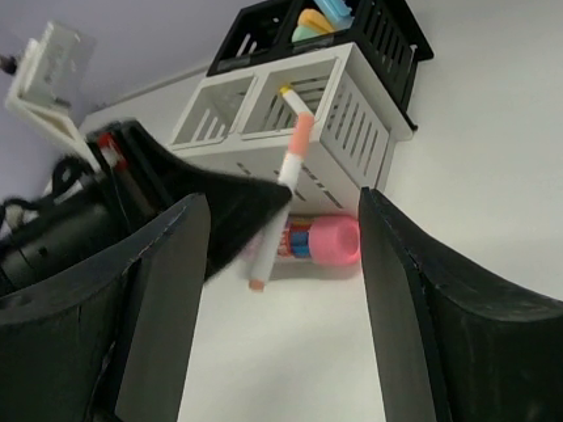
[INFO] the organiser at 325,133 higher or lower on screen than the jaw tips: higher
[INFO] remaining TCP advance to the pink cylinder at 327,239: 5.2 in
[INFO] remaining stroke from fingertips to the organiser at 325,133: 6.7 in
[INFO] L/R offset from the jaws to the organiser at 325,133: right 1.0 in
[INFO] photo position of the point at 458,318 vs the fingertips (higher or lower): lower
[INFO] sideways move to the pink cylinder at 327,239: right 1.1 in
